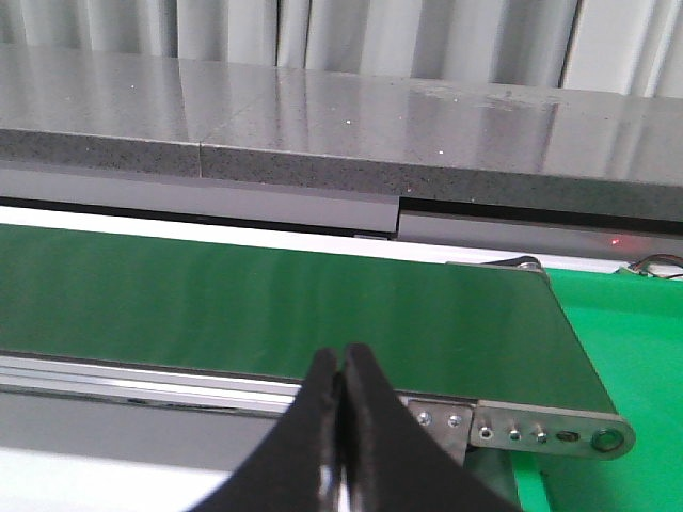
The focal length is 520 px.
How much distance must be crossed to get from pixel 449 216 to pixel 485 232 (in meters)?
0.04

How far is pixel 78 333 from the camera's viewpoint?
305 millimetres

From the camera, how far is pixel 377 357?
300 millimetres

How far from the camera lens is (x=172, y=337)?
0.31 meters

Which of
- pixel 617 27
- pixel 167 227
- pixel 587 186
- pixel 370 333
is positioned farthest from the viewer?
pixel 617 27

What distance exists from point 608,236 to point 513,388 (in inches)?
14.64

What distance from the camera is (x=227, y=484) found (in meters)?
0.07

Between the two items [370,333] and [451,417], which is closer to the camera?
[451,417]

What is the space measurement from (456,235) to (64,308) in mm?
412

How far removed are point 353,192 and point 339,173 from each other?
28 mm

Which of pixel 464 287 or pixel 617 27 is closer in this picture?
pixel 464 287

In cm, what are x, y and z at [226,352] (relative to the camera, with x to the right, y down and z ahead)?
(-6.3, 6.1, 29.6)

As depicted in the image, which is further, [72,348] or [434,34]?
[434,34]

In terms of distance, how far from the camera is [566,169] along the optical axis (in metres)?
0.56

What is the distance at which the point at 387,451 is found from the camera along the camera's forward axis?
73mm

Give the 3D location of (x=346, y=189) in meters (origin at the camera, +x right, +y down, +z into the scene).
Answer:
(0.009, -0.059, 0.571)

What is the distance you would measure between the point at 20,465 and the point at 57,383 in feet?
0.20

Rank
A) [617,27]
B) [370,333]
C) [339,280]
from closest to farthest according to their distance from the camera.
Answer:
[370,333], [339,280], [617,27]

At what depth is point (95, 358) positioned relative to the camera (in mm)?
286

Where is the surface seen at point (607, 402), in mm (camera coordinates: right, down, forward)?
(141, 83, 278)

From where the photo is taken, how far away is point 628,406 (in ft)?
1.24

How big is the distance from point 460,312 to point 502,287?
51mm

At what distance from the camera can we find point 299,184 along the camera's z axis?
572 mm
